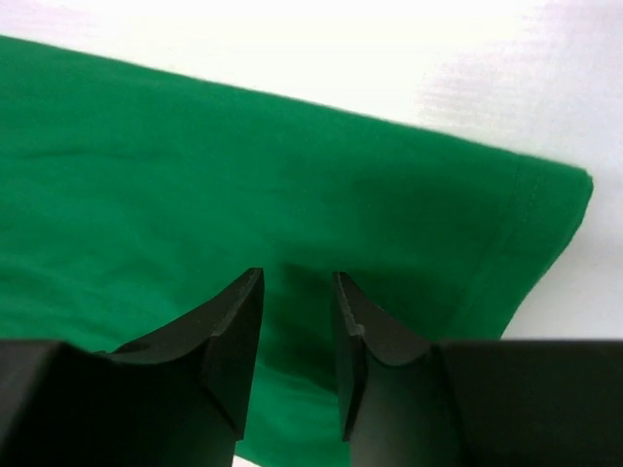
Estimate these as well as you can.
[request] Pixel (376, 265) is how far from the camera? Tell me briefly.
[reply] Around 6.2 in.
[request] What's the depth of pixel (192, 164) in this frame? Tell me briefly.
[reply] Looks like 6.3 in.
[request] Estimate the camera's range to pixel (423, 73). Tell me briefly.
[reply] 5.2 in.
